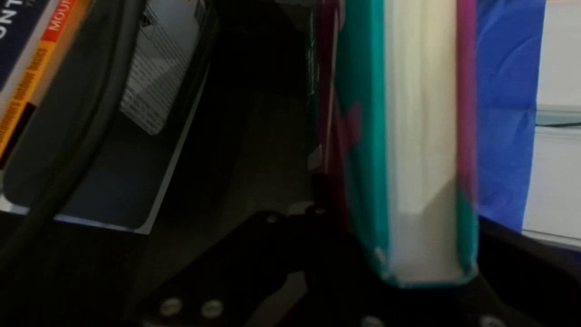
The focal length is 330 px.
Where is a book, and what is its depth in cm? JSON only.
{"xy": [69, 12], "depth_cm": 19.9}
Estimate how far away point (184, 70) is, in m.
0.306
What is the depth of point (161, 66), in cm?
27.1
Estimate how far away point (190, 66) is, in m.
0.315
